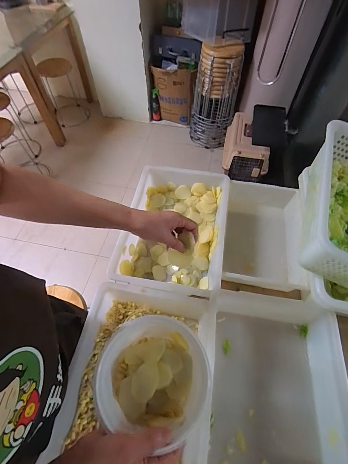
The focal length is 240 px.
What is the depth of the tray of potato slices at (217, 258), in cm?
69.1
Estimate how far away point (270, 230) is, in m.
0.658
